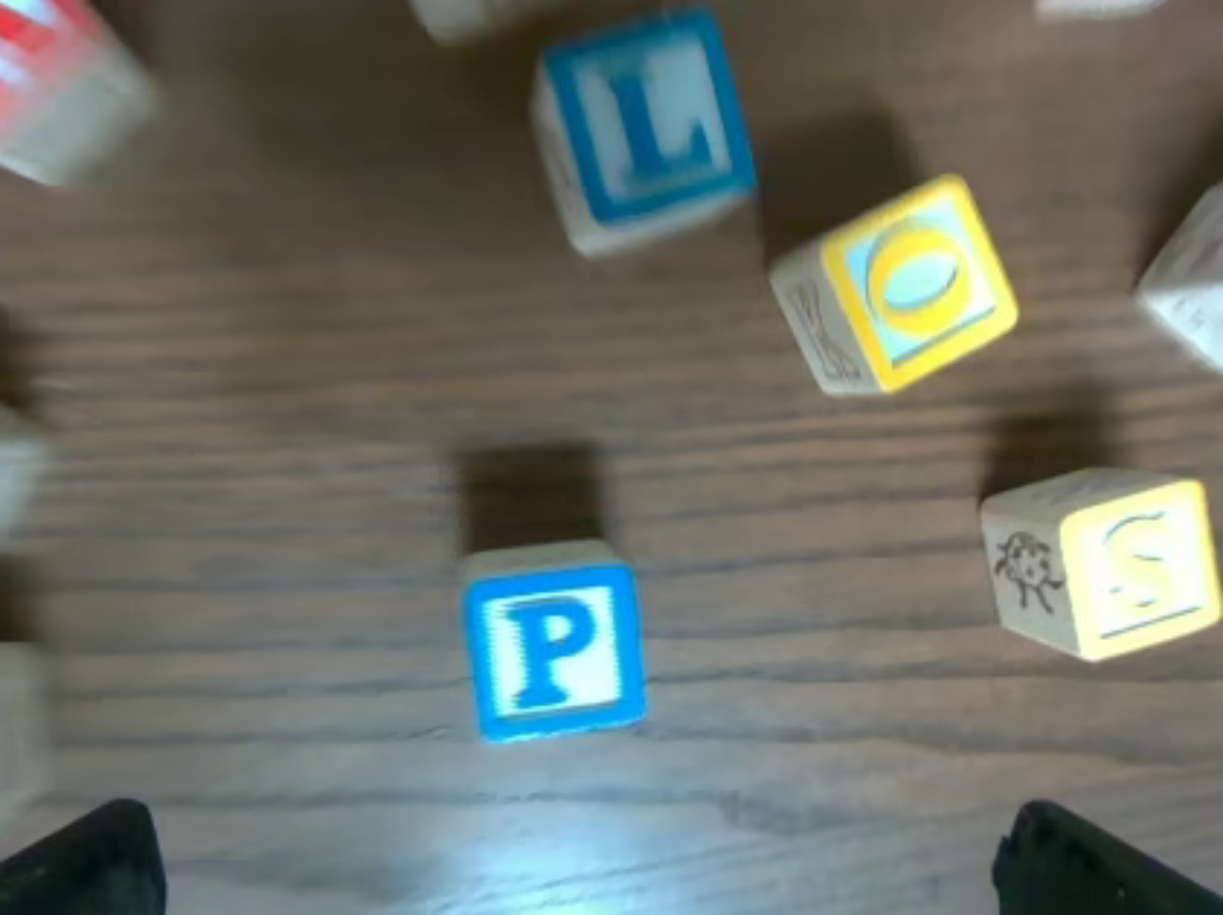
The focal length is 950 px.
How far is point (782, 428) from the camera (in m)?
0.200
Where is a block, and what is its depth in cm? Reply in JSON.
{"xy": [893, 291], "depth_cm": 16.8}
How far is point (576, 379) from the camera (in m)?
0.194
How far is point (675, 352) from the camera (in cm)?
19.5
